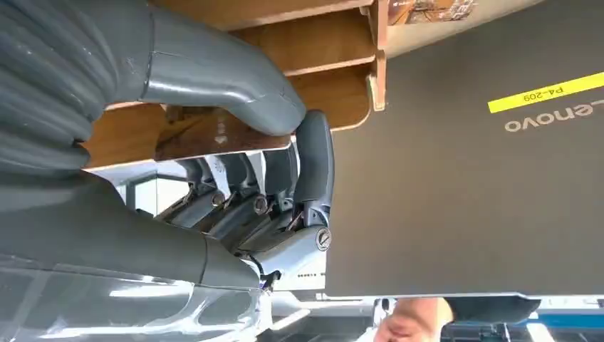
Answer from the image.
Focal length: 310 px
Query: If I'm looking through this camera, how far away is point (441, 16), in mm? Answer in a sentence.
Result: Along the camera's viewing axis, point (441, 16) is 275 mm out.
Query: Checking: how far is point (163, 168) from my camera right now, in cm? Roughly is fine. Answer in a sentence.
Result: From where the picture was taken, point (163, 168) is about 317 cm away.
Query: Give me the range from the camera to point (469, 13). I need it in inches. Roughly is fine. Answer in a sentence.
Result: Relative to the camera, point (469, 13) sits at a depth of 11 in.
